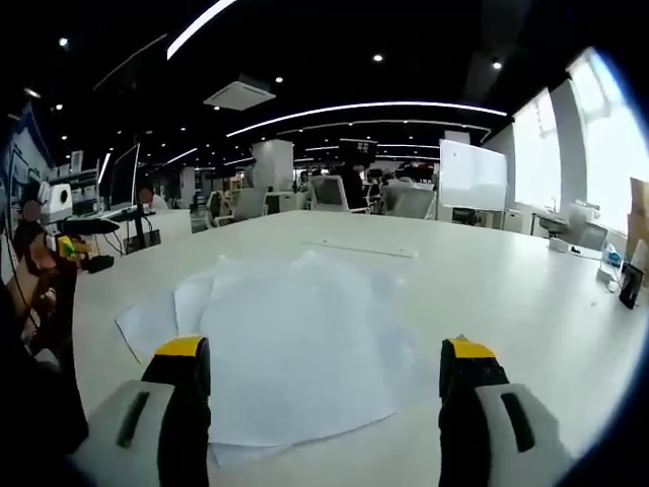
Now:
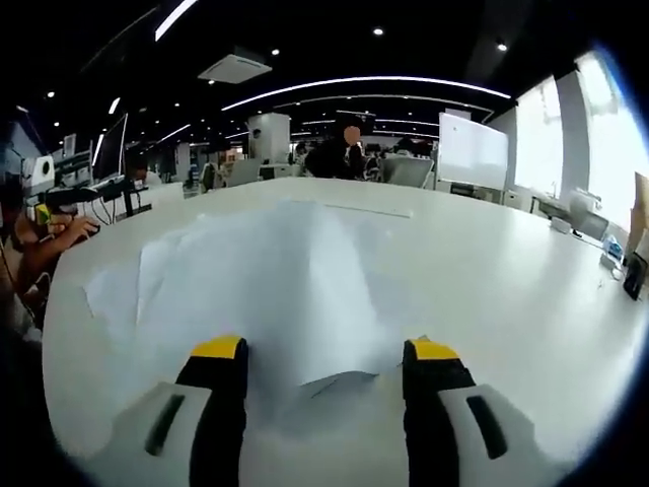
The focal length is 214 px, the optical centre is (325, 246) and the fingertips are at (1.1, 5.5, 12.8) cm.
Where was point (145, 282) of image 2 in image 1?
[183, 324]
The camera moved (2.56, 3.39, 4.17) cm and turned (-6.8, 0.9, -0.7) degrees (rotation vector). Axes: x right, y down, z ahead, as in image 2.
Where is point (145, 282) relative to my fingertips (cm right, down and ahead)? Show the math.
In image 1: (183, 324)
Lens distortion: too large to triangulate
Depth ≈ 17.0 cm
Right of the camera ≈ -19.6 cm
Down from the camera ≈ 3.9 cm
From the fingertips = (right, down, depth) - fingertips = (-19.6, 3.9, 17.0) - (1.1, 5.5, 12.8) = (-20.7, -1.6, 4.2) cm
Would the fingertips close on that exact spot? no
